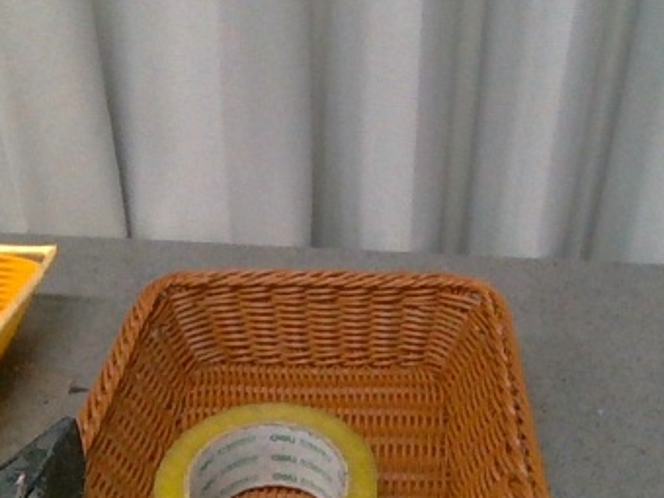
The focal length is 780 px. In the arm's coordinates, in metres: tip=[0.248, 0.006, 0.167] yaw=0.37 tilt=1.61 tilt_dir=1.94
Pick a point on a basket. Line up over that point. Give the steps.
Basket: pixel (500, 432)
Where the gripper would land: below the image
Gap right in the image ≈ 0.079 m
Gap up in the image ≈ 0.250 m
Image right, in the arm's axes = (cos(yaw), sin(yaw)) = (cos(0.37), sin(0.37)) = (0.932, 0.362)
Image up, in the arm's axes = (-sin(yaw), cos(yaw)) = (-0.362, 0.932)
Move = gap right · image right + gap up · image up = 0.079 · (0.932, 0.362) + 0.250 · (-0.362, 0.932) = (-0.017, 0.262) m
Target = tip + move = (0.248, 0.006) + (-0.017, 0.262) = (0.231, 0.268) m
Distance to move = √((-0.017)² + 0.262²) = 0.263 m
Already lined up (within 0.02 m)? 0.263 ≥ 0.02, so no
